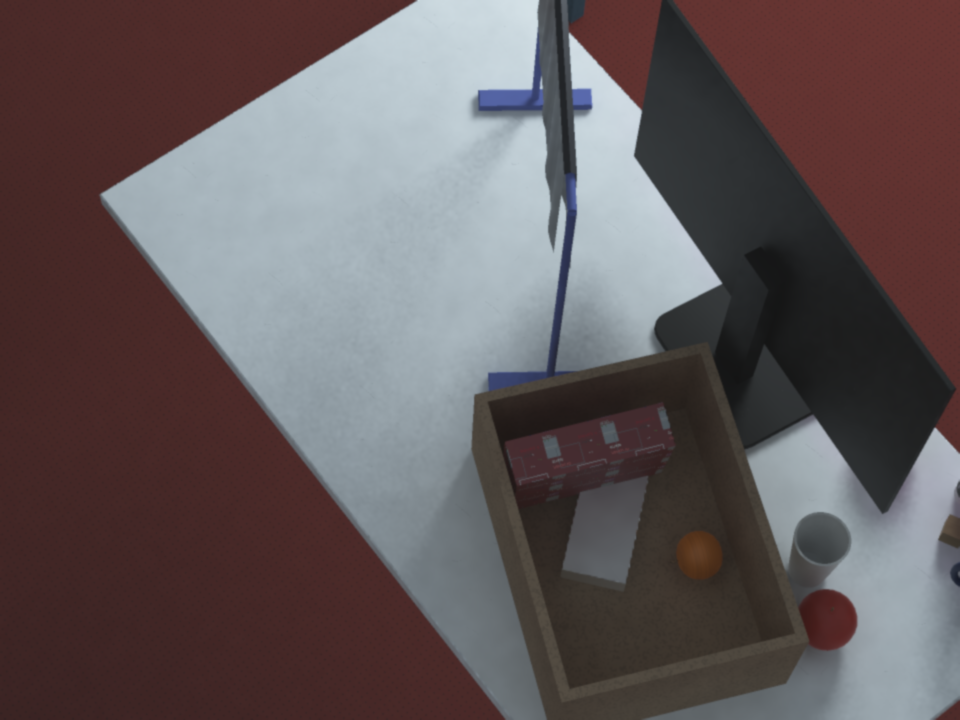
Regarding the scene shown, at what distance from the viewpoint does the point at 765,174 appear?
240.5cm

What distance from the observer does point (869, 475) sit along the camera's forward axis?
253.4 cm

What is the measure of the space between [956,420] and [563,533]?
117.5 cm

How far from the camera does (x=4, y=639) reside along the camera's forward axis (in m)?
3.350

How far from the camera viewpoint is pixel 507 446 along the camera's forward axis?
8.162ft

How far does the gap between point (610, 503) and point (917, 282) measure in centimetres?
126.0

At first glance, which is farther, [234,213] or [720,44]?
[720,44]

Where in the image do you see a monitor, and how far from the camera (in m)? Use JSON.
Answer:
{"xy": [779, 278], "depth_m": 2.492}

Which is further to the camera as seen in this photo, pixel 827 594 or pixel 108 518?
pixel 108 518

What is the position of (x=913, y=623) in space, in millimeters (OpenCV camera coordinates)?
(545, 331, 2602)

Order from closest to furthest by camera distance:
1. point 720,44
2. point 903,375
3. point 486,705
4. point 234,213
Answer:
point 903,375, point 234,213, point 486,705, point 720,44

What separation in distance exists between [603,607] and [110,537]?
3.717 feet

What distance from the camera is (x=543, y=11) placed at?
257.0 cm

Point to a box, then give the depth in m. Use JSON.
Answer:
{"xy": [604, 534], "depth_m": 2.607}

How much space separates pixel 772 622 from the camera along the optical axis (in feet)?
8.233

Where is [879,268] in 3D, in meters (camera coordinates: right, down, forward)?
(0.712, -0.163, 3.688)

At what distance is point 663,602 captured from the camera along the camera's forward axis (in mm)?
2602

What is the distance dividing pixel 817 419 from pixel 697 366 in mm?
166

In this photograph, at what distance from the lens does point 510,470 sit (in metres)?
2.508
